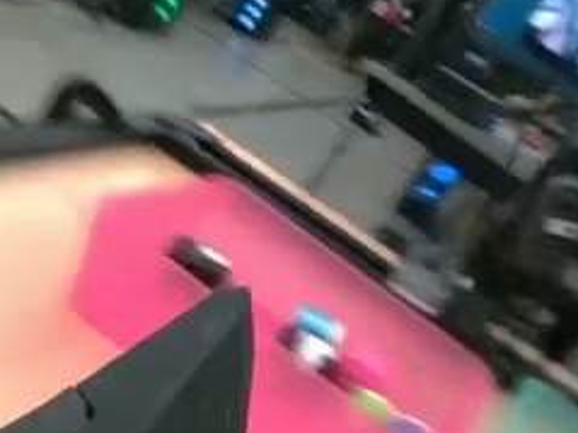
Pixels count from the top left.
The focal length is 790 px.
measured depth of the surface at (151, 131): 783 millimetres.
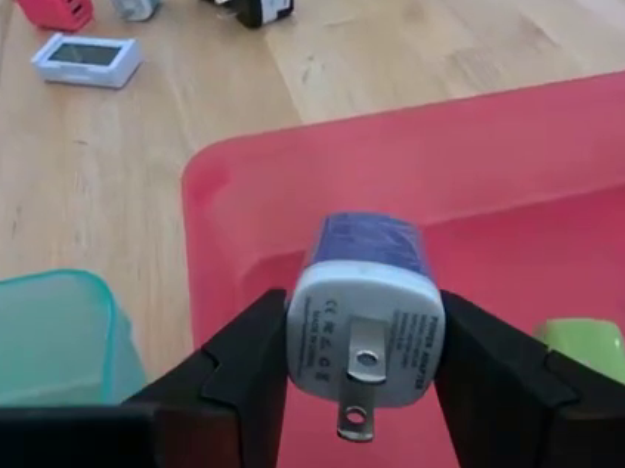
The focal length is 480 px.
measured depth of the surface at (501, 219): 235 millimetres.
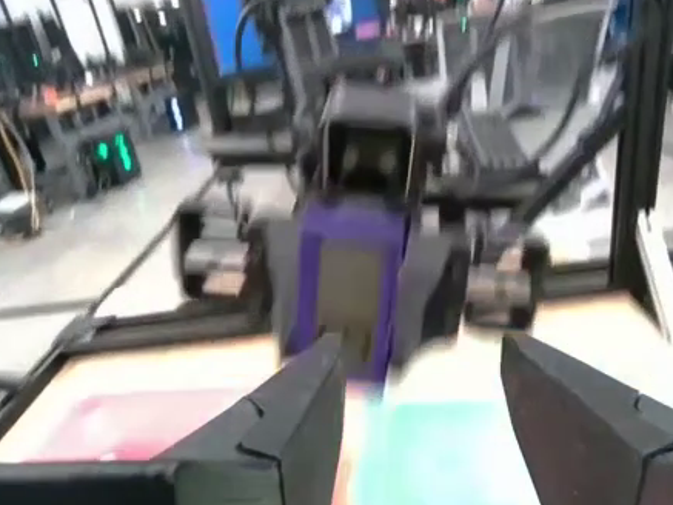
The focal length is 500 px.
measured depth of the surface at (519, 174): 735 millimetres.
